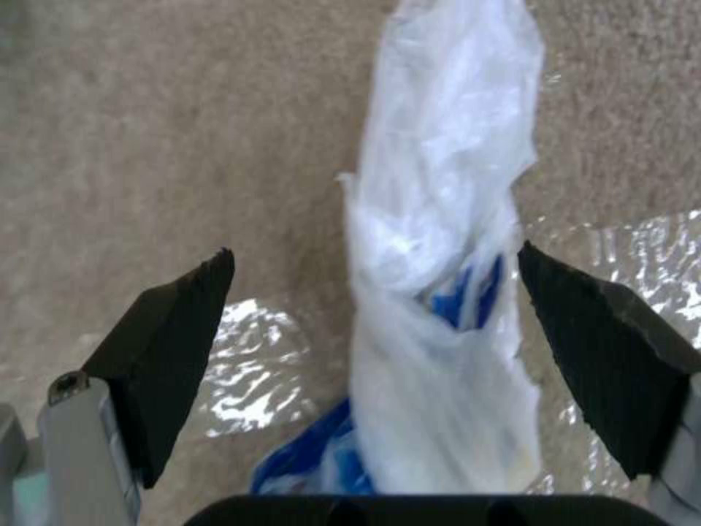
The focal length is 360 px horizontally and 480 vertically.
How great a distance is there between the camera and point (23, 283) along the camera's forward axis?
15.9 cm

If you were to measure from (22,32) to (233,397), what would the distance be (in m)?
0.156

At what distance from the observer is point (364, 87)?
0.506 ft

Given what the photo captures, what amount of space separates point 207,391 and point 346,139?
102 millimetres

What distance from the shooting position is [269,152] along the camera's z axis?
6.12 inches

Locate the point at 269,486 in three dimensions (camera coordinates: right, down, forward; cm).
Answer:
(-3.3, 6.5, 14.0)

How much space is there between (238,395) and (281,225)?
0.192 feet

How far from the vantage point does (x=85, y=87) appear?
0.159m

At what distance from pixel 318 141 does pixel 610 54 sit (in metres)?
0.126

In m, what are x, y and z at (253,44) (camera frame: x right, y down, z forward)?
(-0.044, -0.072, 0.156)

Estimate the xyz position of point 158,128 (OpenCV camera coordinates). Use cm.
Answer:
(-8.7, -4.5, 15.7)

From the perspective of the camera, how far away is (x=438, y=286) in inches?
4.65

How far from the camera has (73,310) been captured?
158 mm

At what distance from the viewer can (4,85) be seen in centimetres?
16.1

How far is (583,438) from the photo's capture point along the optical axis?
149 mm

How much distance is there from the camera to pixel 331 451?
5.13 inches

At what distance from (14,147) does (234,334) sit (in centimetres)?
11.8

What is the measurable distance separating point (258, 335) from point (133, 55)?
109 mm
